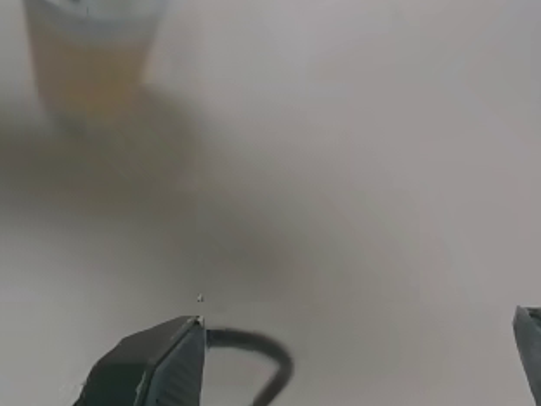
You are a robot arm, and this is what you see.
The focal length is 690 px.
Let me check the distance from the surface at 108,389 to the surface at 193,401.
19 mm
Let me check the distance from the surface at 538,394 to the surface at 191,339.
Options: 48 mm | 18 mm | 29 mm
48 mm
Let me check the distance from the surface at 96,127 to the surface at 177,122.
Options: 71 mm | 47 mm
47 mm
